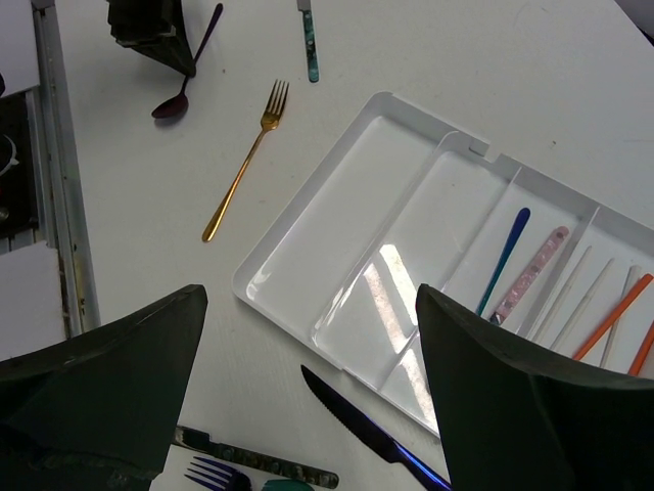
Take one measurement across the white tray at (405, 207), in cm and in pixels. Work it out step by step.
True size ≈ 26.7 cm
Opposite edges: (366, 384), (519, 163)
Size in the image = sqrt((519 - 366)^2 + (384 - 163)^2) = 269 px
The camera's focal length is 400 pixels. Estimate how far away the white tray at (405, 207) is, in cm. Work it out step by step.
Depth = focal length * true size / size in the image = 400 * 26.7 / 269 = 39.7 cm
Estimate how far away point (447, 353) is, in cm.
11.4
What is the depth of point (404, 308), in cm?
39.3
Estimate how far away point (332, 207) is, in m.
0.44
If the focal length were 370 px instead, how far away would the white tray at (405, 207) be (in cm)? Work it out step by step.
Depth = focal length * true size / size in the image = 370 * 26.7 / 269 = 36.7 cm
